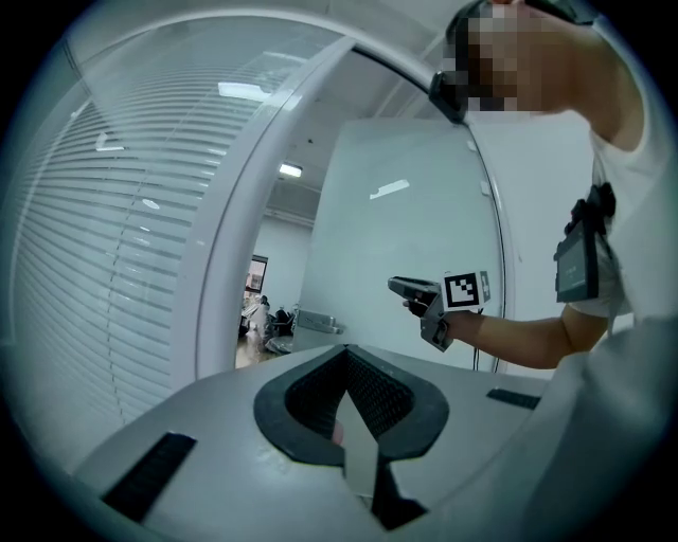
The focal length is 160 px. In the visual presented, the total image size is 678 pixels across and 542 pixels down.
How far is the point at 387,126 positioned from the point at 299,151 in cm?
212.1

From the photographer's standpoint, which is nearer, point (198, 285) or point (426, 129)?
point (198, 285)

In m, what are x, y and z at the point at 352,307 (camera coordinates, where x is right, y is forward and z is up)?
(0.050, 0.643, -0.158)

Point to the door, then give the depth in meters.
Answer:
[403, 213], 0.648 meters

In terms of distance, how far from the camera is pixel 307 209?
3363 millimetres

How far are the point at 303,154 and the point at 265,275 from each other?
259.0 centimetres

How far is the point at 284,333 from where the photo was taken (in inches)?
95.19

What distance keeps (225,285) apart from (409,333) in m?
0.596

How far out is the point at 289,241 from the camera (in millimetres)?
3591

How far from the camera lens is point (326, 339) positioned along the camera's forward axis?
0.648 metres

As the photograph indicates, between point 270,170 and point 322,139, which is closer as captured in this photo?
point 270,170

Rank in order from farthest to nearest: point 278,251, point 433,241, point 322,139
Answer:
point 278,251 > point 322,139 > point 433,241

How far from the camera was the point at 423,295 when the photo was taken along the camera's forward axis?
30.0cm

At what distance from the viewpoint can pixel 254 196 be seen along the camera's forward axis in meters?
0.181

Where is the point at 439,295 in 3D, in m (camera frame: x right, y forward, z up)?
(0.179, 0.260, -0.048)

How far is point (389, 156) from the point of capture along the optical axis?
28.62 inches

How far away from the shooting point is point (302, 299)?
70.9 centimetres

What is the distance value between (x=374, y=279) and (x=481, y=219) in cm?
52.9
